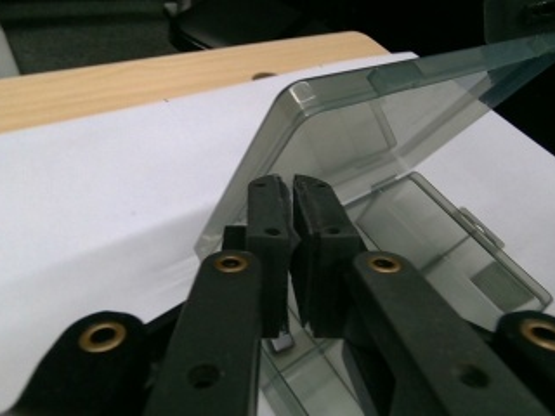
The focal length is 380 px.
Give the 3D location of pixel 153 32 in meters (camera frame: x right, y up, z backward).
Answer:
(-0.537, 0.762, -1.591)

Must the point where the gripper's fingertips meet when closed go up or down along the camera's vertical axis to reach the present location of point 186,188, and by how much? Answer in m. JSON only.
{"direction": "up", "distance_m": 0.022}

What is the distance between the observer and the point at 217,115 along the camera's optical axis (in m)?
0.353

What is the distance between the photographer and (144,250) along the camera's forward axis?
0.811ft

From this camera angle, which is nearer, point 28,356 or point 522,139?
point 28,356

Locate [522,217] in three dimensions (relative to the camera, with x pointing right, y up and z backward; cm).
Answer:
(24.2, -0.9, -38.0)

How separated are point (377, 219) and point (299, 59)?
0.985 feet

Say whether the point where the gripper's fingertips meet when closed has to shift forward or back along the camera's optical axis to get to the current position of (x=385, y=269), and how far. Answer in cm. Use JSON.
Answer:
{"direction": "back", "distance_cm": 3.9}

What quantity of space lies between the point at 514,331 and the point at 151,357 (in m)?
0.060

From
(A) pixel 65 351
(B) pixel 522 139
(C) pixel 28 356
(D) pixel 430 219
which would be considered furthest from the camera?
(B) pixel 522 139

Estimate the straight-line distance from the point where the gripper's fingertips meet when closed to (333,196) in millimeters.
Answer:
17

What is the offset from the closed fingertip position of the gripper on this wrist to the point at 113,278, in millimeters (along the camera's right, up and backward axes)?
(-108, -38, -117)

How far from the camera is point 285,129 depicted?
0.355 feet

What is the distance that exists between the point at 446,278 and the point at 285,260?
21.1cm

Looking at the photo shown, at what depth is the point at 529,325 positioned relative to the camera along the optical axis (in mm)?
64

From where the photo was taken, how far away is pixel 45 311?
0.207m

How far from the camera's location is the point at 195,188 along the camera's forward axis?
0.958ft

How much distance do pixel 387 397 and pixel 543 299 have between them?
252 mm

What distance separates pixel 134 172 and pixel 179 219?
0.056 metres

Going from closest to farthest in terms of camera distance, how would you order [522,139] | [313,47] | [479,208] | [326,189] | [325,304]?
[325,304], [326,189], [479,208], [522,139], [313,47]

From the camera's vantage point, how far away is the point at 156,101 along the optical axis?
1.126 feet

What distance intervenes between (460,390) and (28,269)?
24.3 cm

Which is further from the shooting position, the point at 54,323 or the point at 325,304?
the point at 54,323

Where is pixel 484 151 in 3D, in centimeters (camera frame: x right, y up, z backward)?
(23.7, 6.5, -44.0)

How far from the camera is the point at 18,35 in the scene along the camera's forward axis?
1337 millimetres

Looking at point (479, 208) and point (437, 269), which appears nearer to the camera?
point (437, 269)

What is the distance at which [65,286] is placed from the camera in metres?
0.218
